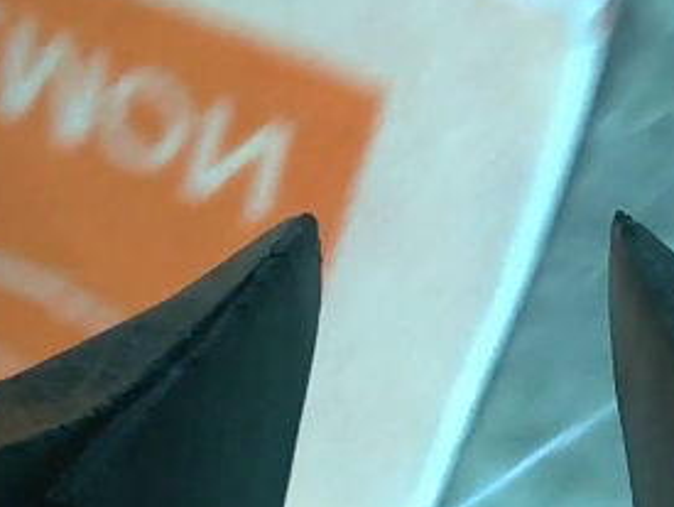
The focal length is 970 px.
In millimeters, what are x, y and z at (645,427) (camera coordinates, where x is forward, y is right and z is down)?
(112, 36, 20)

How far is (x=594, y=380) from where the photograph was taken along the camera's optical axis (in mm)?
263

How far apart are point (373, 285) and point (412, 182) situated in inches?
1.26

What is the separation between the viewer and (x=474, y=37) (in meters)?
0.238

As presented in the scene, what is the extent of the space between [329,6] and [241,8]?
24mm

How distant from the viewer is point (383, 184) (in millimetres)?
258

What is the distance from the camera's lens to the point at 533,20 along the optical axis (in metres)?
0.232

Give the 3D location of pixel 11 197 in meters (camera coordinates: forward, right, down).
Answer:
(0.287, -0.090, -0.017)

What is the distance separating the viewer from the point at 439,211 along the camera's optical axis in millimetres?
257

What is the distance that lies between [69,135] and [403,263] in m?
0.098

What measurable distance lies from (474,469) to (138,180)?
0.408ft

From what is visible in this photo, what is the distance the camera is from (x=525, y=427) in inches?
10.77

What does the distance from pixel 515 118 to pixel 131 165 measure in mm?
106

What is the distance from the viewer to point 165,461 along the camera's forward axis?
8.8 centimetres

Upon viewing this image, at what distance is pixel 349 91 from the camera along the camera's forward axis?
251 millimetres

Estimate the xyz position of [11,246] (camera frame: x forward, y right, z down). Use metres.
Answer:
(0.292, -0.091, -0.003)

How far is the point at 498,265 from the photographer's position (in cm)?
25.8

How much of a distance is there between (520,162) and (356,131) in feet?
0.144

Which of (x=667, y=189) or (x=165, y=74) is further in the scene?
(x=165, y=74)

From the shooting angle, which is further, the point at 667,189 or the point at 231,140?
the point at 231,140
